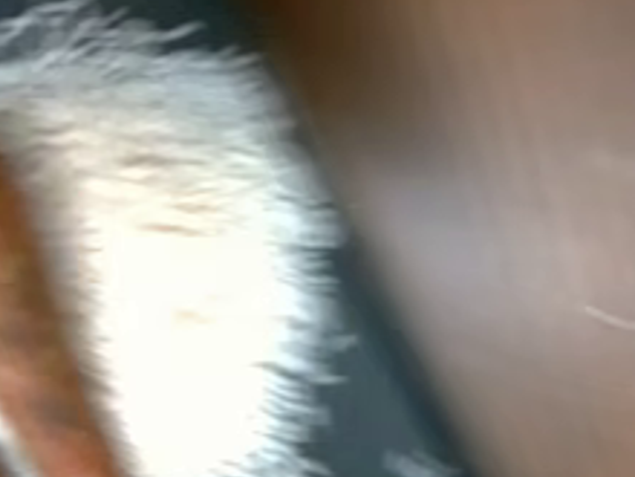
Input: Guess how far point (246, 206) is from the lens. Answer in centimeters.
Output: approx. 22.3 cm
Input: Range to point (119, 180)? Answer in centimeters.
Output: approx. 22.0 cm
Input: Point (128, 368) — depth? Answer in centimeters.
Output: approx. 23.4 cm
